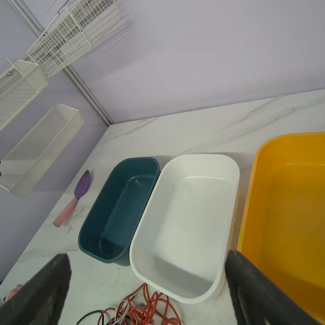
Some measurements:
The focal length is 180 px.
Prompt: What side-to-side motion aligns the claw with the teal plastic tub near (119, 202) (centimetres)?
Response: left 7.0

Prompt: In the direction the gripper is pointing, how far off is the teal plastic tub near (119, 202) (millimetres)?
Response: 347

